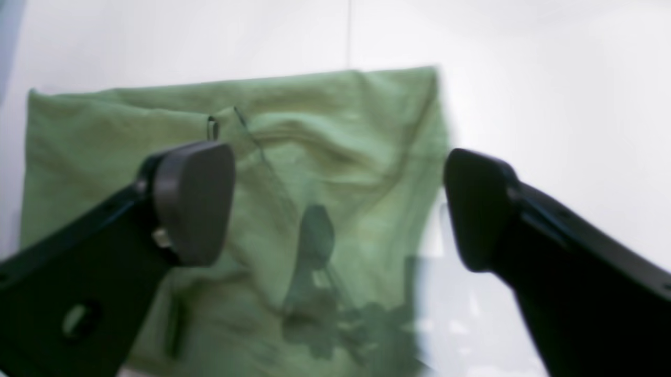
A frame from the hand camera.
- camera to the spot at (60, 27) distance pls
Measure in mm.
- approx. 293 mm
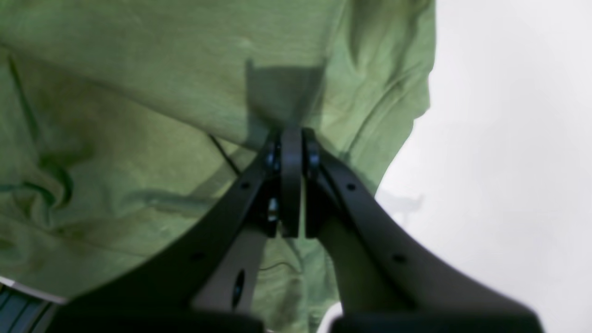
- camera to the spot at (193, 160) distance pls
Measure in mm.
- approx. 153 mm
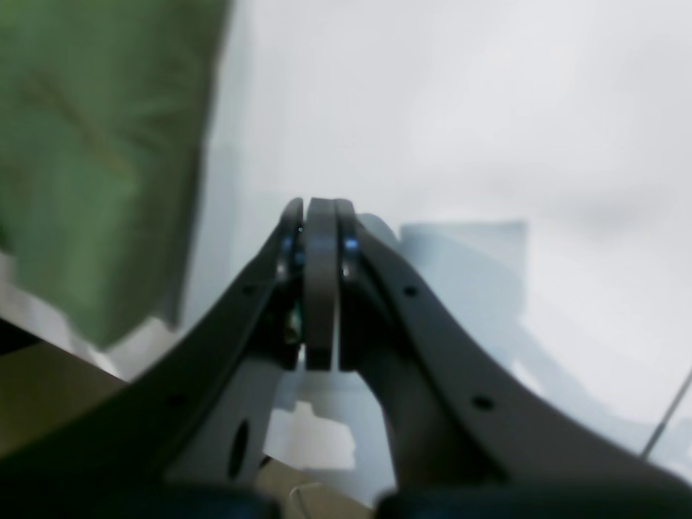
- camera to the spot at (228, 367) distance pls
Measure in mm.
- approx. 61 mm
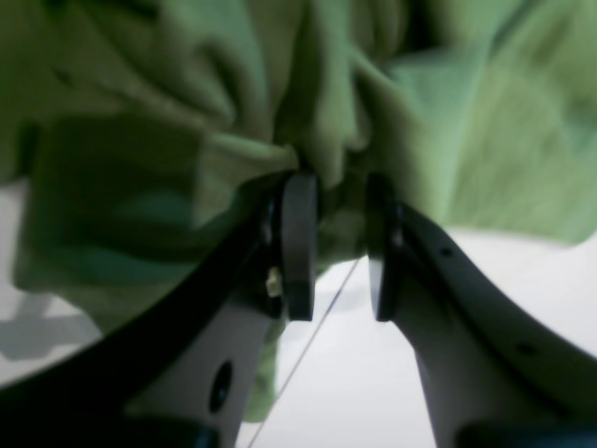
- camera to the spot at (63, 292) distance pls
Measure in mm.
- approx. 133 mm
